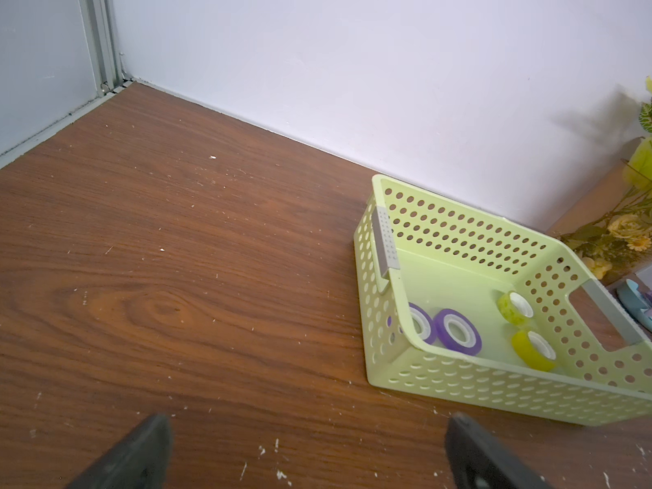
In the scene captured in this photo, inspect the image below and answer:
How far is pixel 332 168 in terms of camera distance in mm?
490

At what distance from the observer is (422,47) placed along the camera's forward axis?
0.465m

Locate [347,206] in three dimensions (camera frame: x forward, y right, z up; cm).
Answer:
(42.3, 3.2, 5.2)

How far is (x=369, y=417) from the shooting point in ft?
0.718

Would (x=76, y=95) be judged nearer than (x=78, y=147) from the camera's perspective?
No

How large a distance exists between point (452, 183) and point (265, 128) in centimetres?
40.2

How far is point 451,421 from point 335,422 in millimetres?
145

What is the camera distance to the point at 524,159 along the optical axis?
1.914 ft

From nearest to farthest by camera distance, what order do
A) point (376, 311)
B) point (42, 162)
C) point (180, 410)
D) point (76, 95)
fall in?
1. point (180, 410)
2. point (376, 311)
3. point (42, 162)
4. point (76, 95)

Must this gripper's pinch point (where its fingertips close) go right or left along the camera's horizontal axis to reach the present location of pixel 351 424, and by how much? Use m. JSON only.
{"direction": "right", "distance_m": 0.025}

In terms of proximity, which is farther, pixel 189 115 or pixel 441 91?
pixel 441 91

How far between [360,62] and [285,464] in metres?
0.520

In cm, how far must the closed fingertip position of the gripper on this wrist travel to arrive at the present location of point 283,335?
15.3

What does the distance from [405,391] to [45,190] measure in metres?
0.385

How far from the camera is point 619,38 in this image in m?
0.463

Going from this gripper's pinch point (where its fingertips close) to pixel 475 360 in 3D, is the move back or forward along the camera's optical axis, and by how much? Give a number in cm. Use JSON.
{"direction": "forward", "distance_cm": 10.2}

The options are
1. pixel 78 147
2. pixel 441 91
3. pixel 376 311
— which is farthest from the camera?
pixel 441 91

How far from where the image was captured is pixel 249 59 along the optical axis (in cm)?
46.9

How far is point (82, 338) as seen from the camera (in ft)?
0.597

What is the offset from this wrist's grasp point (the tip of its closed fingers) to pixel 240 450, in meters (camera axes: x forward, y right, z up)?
(0.080, -0.052, -0.072)

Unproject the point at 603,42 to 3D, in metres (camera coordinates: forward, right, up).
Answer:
(0.466, 0.420, 0.288)

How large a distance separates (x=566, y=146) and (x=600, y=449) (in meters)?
0.497

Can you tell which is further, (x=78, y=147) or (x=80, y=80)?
(x=80, y=80)

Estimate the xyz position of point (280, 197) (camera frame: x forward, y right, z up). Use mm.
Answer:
(380, -64, 58)

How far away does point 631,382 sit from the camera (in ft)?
0.966

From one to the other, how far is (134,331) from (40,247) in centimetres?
11.2

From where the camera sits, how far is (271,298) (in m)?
0.262
